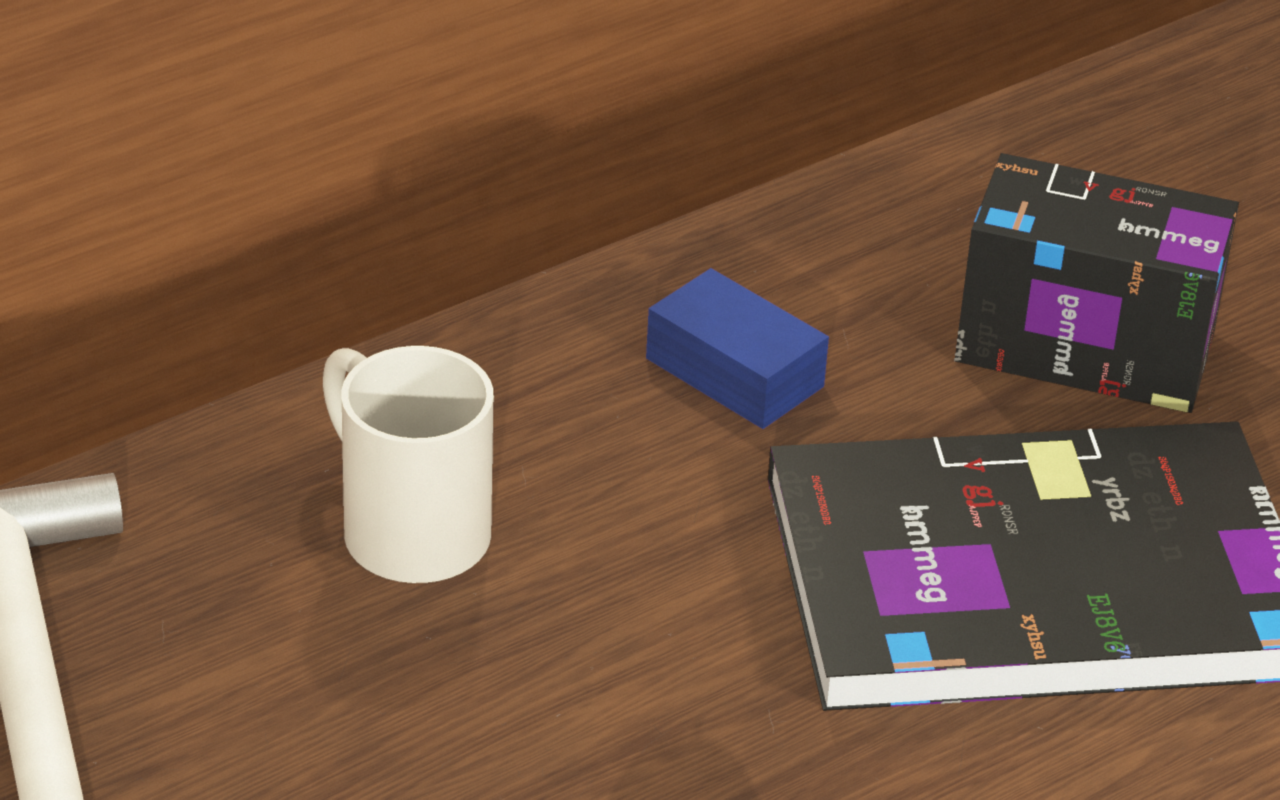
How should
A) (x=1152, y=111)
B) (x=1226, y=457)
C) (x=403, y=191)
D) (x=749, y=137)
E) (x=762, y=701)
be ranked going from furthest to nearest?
(x=749, y=137), (x=403, y=191), (x=1152, y=111), (x=1226, y=457), (x=762, y=701)

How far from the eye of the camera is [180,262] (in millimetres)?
1873

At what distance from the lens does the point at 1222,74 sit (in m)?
1.826

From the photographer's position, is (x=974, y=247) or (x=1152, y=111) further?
(x=1152, y=111)

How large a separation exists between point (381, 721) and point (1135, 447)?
37.8 cm

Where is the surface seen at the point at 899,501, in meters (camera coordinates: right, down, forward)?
(0.117, 0.046, 1.513)

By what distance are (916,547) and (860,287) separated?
21.6cm

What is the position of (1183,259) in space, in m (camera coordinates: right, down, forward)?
(0.252, -0.065, 1.560)

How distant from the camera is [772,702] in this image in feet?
4.726

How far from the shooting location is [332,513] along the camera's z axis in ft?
4.994

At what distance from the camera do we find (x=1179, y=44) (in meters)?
1.847

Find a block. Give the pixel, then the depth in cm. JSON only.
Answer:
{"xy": [737, 348], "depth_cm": 157.7}

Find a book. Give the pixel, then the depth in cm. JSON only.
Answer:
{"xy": [1031, 563], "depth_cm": 148.4}

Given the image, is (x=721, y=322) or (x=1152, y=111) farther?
(x=1152, y=111)

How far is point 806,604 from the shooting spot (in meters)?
1.477

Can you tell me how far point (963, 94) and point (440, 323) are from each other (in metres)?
0.674

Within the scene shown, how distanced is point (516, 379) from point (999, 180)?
249 mm

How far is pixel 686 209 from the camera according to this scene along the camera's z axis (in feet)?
6.907

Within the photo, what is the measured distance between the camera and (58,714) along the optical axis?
138.8cm
